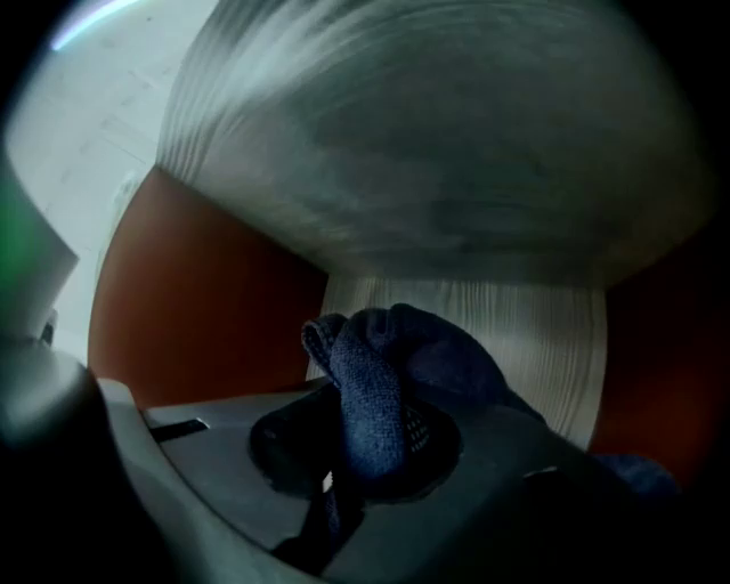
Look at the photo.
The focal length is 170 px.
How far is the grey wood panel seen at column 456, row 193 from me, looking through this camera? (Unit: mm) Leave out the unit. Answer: 46
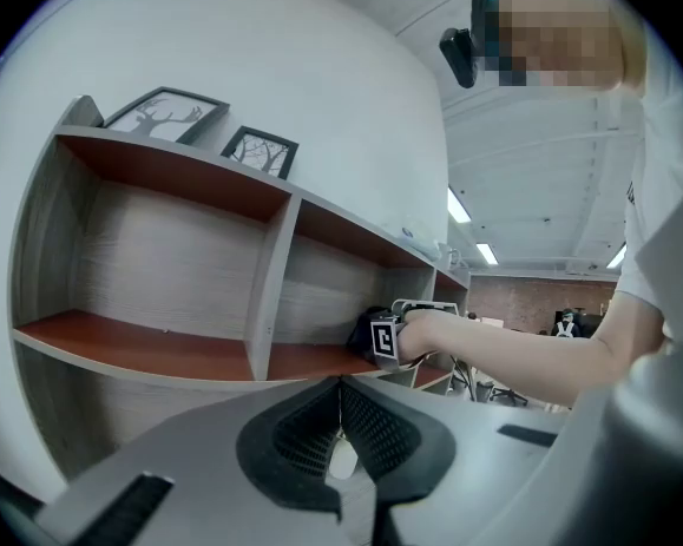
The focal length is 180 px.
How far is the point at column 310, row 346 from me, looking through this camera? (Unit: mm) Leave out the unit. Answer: 326
